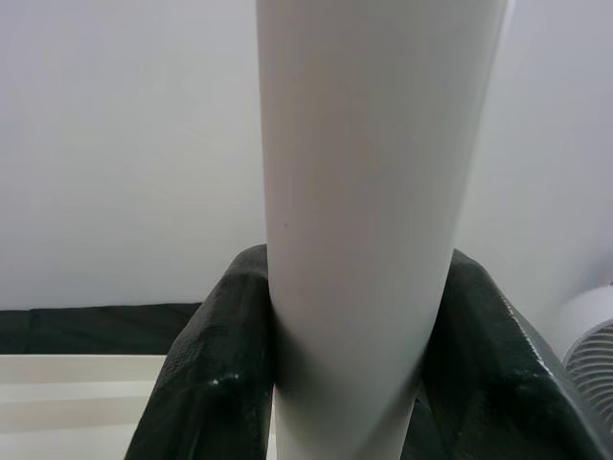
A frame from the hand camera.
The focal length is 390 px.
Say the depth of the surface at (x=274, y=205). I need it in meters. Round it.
0.06 meters
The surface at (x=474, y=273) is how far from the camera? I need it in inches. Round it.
3 inches
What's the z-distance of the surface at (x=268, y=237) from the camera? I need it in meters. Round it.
0.06 meters
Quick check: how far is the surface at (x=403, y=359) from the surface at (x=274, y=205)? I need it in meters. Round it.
0.03 meters
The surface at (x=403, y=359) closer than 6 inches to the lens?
yes
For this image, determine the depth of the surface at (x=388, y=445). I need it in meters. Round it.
0.08 meters
